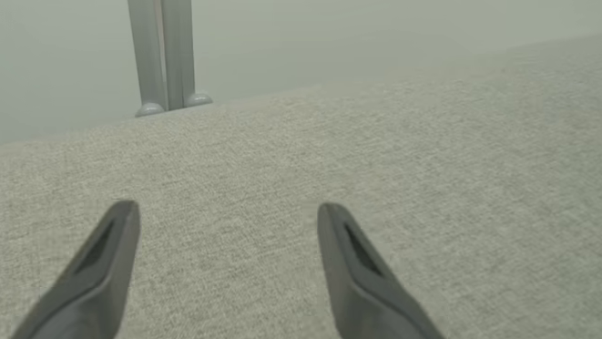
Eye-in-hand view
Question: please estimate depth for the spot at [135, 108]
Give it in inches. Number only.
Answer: 22.0

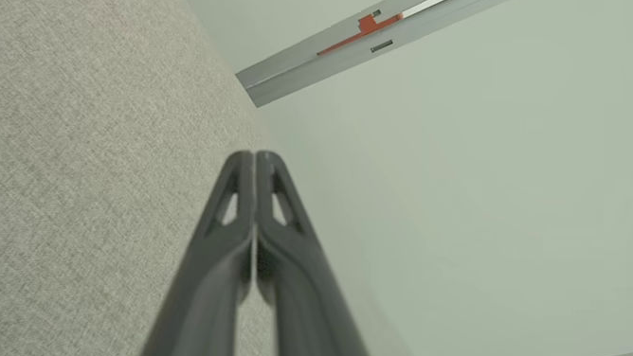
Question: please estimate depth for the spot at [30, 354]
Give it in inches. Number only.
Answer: 6.2

